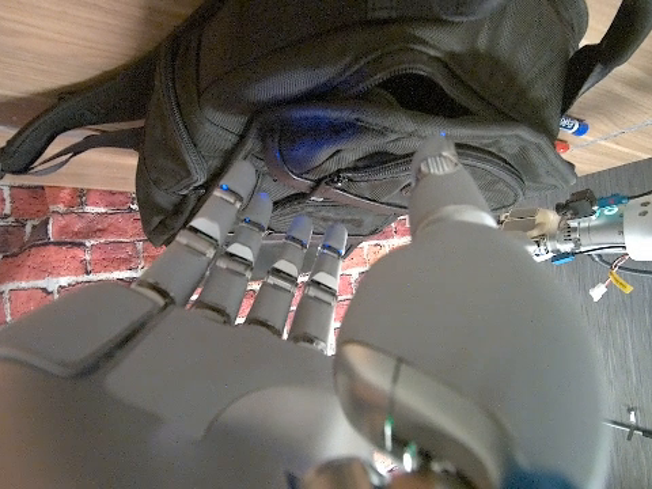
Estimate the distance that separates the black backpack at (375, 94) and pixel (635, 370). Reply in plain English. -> About 212.6 centimetres, straight-line.
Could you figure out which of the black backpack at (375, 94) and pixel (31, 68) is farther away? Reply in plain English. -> The more distant is pixel (31, 68).
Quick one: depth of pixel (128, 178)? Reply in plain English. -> I'd estimate 56.4 centimetres.
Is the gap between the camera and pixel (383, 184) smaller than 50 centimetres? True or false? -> true
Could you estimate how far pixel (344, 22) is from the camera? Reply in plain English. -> Maybe 15.0 centimetres.
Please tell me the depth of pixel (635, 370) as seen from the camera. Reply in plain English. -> The camera is 158.1 centimetres from pixel (635, 370).
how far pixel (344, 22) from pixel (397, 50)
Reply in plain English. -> 2.8 centimetres
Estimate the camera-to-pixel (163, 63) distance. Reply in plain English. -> Roughly 21.3 centimetres from the viewpoint.
